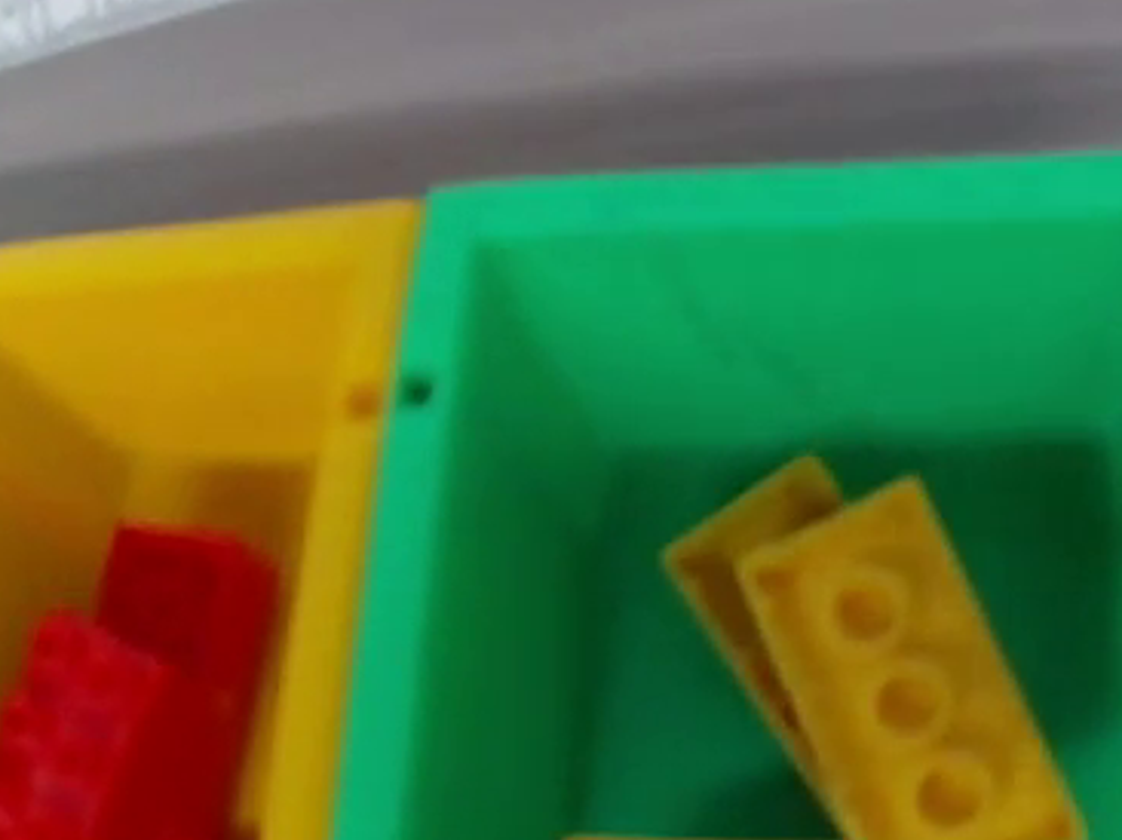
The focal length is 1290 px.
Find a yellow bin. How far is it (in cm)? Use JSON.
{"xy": [188, 375], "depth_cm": 23.9}
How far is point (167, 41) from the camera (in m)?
0.35
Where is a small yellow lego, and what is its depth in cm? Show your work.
Position in the image: (945, 783)
Endpoints: (813, 751), (1004, 659)
Apparent span = √((1004 − 813)² + (751 − 659)²) = 212 px
True span ≈ 3.2 cm
Distance from the camera = focal length × true span / apparent span = 1290 × 3.2 / 212 = 19.5 cm
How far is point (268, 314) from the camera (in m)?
0.22
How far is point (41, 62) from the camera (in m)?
0.36
